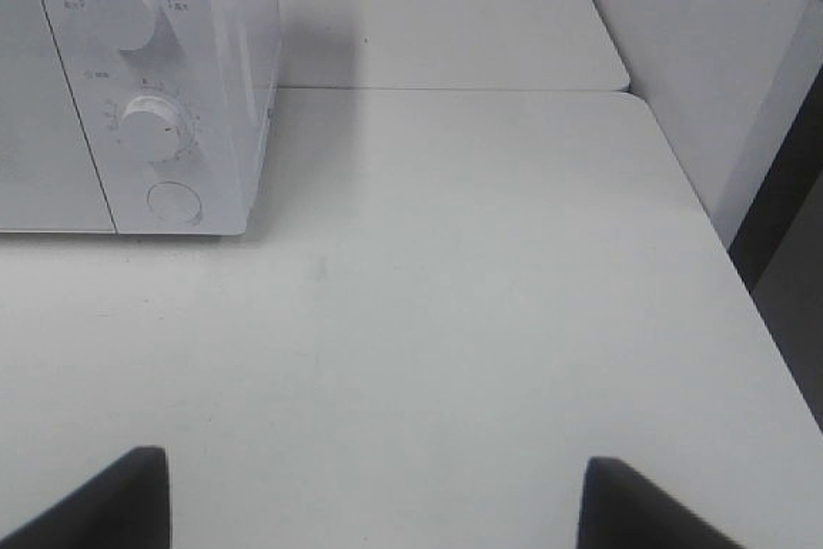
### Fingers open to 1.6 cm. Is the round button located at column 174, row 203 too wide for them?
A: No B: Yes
B

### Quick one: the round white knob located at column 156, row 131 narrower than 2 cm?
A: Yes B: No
B

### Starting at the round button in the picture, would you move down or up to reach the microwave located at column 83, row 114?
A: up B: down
A

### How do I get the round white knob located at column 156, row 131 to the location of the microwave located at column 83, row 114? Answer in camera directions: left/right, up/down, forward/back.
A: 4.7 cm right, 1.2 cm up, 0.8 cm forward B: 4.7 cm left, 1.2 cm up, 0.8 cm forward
B

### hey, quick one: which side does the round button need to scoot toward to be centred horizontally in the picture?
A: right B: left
A

